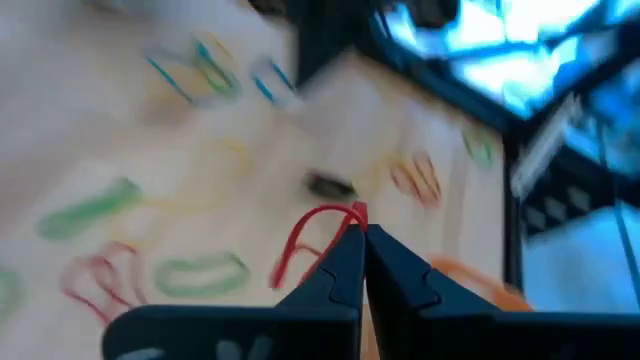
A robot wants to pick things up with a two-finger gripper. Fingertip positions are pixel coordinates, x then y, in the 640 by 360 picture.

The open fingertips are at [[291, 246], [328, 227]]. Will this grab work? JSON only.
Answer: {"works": false, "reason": "misses"}

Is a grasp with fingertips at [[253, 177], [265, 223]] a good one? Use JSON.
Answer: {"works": false, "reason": "misses"}

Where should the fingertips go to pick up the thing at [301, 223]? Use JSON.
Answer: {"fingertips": [[287, 220], [311, 233]]}

